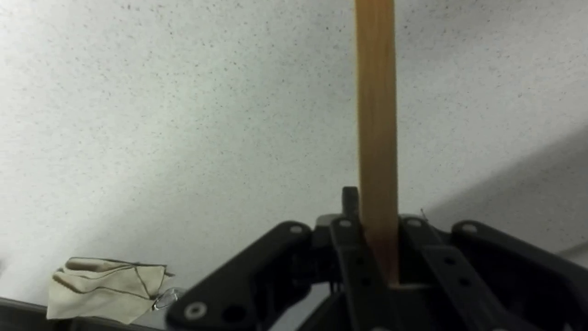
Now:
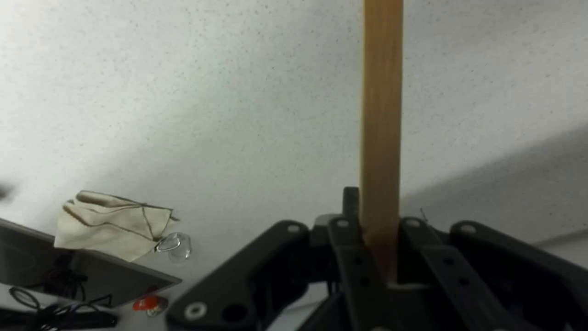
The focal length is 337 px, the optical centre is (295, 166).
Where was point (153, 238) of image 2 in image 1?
[150, 296]
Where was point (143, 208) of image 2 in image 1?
[136, 268]
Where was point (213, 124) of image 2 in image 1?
[198, 178]
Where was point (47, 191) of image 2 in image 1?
[35, 262]
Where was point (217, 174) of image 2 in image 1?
[207, 226]
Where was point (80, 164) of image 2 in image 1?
[66, 232]
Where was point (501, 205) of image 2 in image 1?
[497, 225]
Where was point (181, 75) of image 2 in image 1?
[159, 135]
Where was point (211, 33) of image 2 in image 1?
[184, 94]
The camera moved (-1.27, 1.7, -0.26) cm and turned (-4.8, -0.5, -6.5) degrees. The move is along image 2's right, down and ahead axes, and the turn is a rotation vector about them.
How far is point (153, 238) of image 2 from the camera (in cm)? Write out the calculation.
Same point in image 1: (150, 296)
Lens distortion: small
Corrected for the turn = (150, 296) rotated by (4.8, 0.5, 6.5) degrees = (145, 248)
Shift in y = 248 - 238 = 10 px
Pixels from centre = 248 - 166 = 82 px
Depth = (focal length × move down - pixels from centre × move ahead) / shift = (337 × 1.7 - 82 × (-0.26)) / 10 = (572.9 - (-21.32)) / 10 = 594.22 / 10 = 59.4 cm
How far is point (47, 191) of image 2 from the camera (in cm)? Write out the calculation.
Same point in image 1: (35, 262)
Lens distortion: small
Corrected for the turn = (35, 262) rotated by (4.8, 0.5, 6.5) degrees = (36, 203)
Shift in y = 203 - 191 = 12 px
Pixels from centre = 203 - 166 = 37 px
Depth = (focal length × move down - pixels from centre × move ahead) / shift = (337 × 1.7 - 37 × (-0.26)) / 12 = (572.9 - (-9.62)) / 12 = 582.52 / 12 = 48.5 cm
